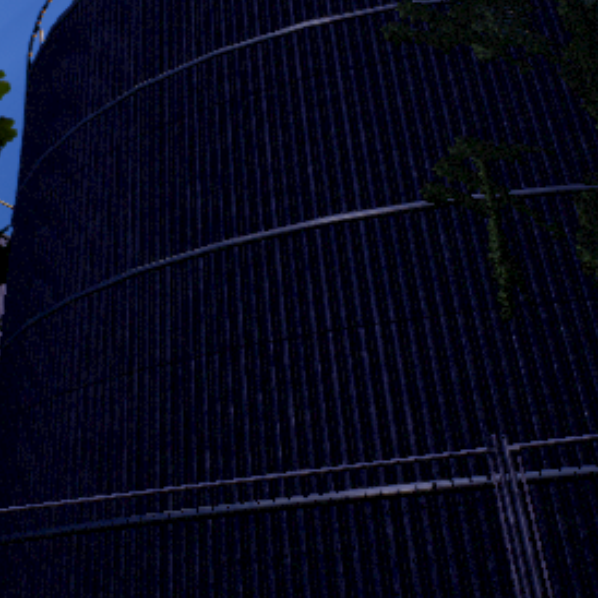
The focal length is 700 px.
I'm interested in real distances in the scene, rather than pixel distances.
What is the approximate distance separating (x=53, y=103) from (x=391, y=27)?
686 centimetres

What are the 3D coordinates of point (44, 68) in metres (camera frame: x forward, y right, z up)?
(13.54, -5.21, 4.71)

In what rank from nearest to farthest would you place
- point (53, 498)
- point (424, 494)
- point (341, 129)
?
point (424, 494) → point (341, 129) → point (53, 498)

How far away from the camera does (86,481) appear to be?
31.4 ft

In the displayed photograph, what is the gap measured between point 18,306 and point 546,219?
8880 mm

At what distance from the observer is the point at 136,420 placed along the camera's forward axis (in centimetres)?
922

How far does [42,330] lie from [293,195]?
16.0ft

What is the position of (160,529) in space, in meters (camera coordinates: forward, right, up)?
(8.69, -1.61, -2.55)

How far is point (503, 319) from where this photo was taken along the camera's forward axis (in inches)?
317

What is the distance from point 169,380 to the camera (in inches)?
358

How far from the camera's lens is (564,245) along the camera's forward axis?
8.29 m

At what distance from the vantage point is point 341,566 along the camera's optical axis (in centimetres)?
775

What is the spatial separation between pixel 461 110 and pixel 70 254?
20.7 ft

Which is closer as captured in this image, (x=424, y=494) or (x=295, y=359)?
(x=424, y=494)

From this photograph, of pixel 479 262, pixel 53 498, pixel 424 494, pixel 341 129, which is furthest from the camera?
pixel 53 498

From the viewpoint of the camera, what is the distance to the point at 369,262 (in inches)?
334

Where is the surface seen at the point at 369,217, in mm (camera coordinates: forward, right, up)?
(8609, 876, 1047)

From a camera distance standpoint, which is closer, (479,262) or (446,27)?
(479,262)

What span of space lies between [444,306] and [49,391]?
5995mm

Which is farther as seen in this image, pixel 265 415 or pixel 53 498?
pixel 53 498

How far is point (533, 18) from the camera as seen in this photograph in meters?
9.28

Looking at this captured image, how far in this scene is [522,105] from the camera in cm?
884

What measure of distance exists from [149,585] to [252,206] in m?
4.54
